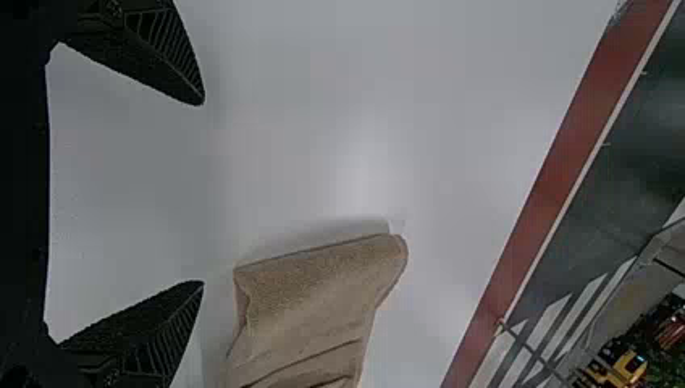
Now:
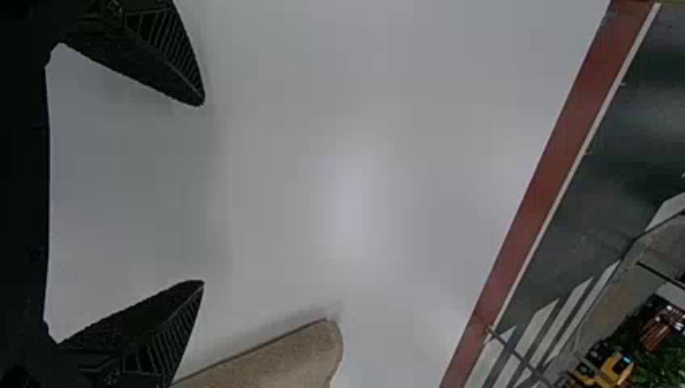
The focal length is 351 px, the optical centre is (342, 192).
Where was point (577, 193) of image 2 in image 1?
[592, 185]
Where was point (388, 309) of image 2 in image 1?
[407, 270]
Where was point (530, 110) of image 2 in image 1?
[549, 75]
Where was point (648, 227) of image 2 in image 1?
[667, 223]
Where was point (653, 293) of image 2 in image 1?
[670, 291]
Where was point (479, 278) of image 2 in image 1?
[494, 248]
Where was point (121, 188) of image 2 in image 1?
[174, 119]
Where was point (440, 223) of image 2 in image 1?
[459, 185]
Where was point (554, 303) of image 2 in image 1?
[567, 298]
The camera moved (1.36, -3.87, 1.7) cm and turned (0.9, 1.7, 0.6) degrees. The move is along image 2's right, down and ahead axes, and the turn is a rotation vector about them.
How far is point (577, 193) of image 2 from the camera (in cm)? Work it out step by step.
In image 1: (592, 185)
Lens distortion: small
Corrected for the turn = (592, 185) rotated by (-0.9, -1.7, -0.6) degrees = (577, 188)
Shift in y = 188 - 193 = -5 px, too small to triangulate
Depth ≈ 292.4 cm
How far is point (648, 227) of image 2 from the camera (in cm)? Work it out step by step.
In image 1: (667, 223)
Lens distortion: small
Corrected for the turn = (667, 223) rotated by (-0.9, -1.7, -0.6) degrees = (649, 224)
Shift in y = 224 - 227 = -3 px, too small to triangulate
Depth ≈ 529.2 cm
